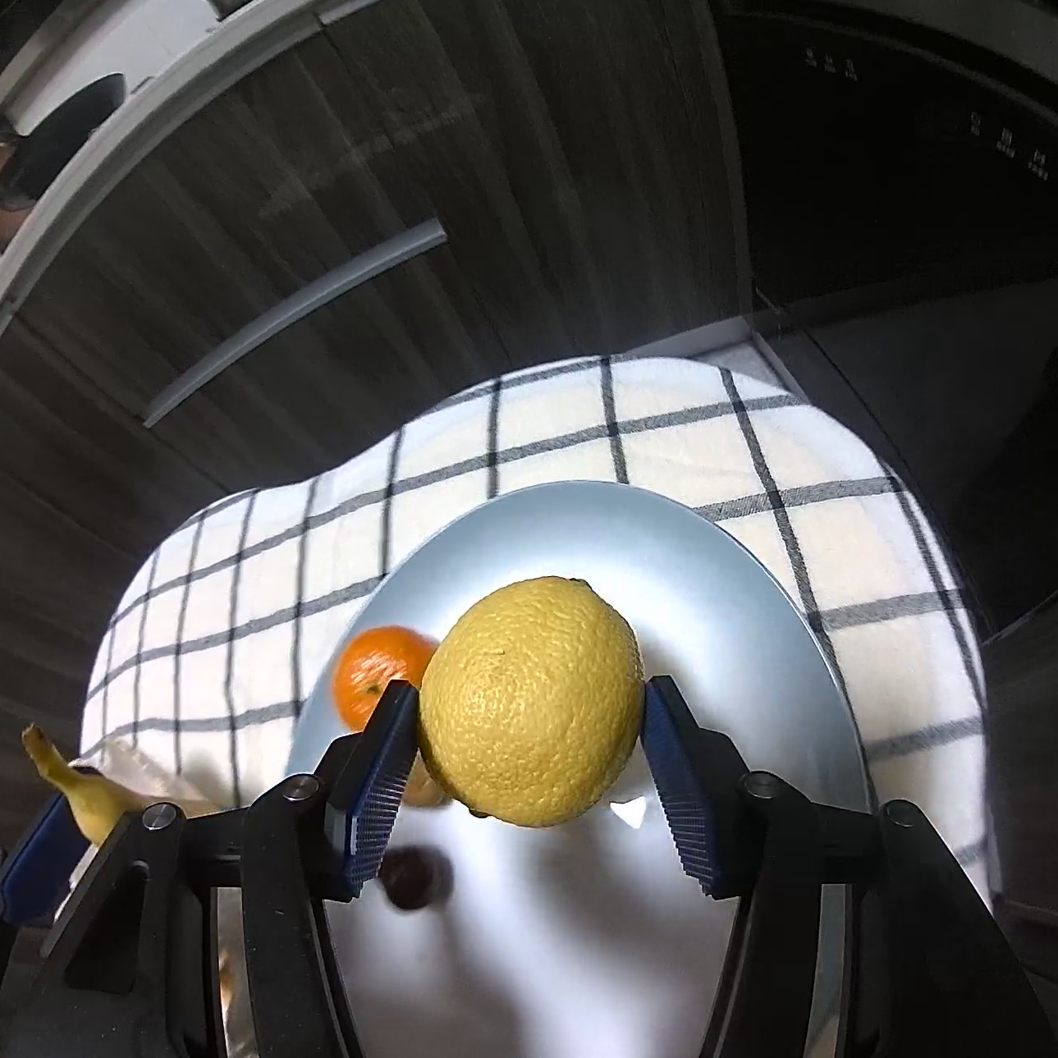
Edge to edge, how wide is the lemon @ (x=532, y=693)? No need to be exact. 2 in
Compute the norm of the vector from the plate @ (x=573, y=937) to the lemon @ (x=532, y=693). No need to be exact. 5 in
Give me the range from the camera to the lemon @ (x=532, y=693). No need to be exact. 4 in
